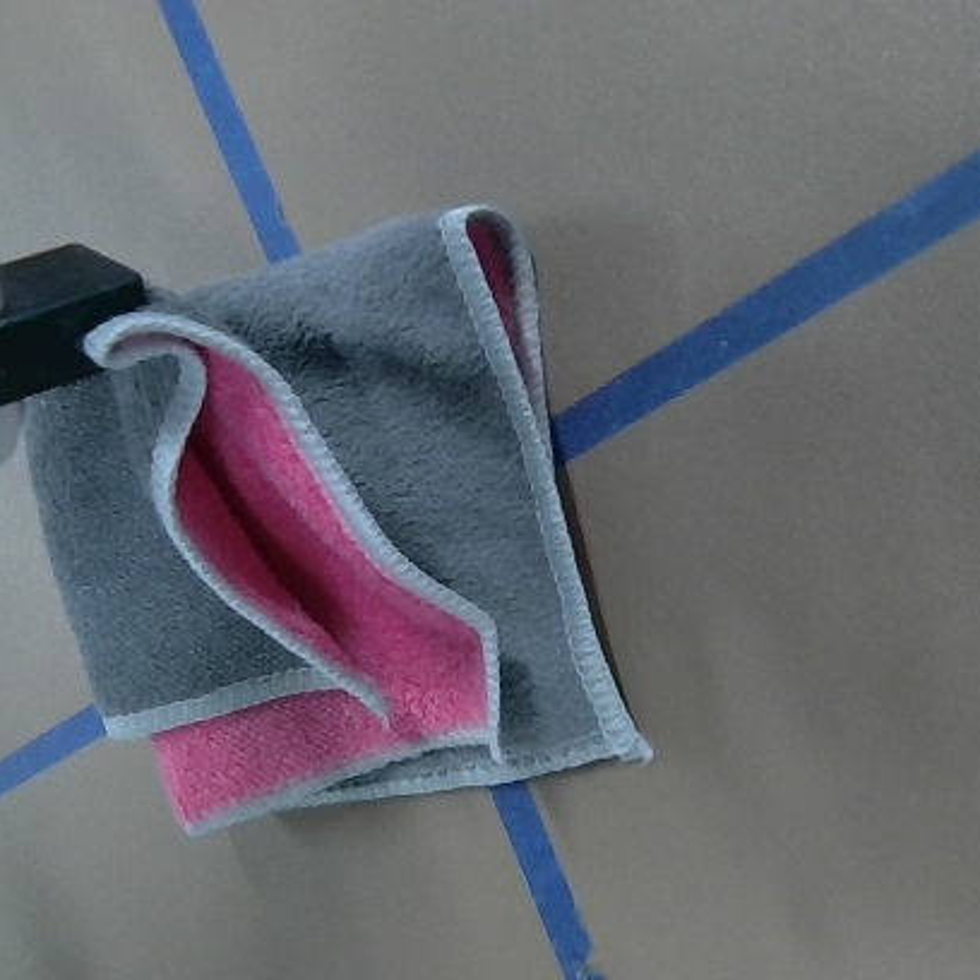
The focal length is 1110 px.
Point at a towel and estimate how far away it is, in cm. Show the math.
Location: (306, 534)
Endpoints: (258, 273), (383, 796)
Size in the image = √((383 - 258)² + (796 - 273)²) = 538 px
True size ≈ 12.2 cm
Distance = focal length · true size / size in the image = 1110 · 12.2 / 538 = 25.2 cm
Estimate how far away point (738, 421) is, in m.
0.212
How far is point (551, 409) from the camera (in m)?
0.234
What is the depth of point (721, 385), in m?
0.214
